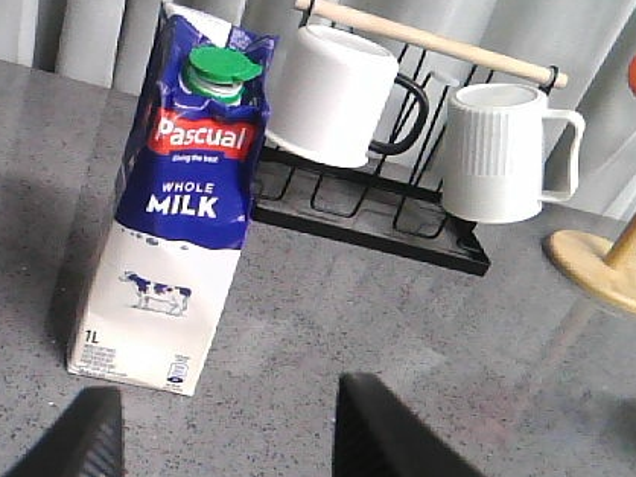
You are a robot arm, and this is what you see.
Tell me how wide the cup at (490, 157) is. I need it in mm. I'd say 106 millimeters.
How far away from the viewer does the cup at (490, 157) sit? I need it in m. I'd estimate 0.601 meters.
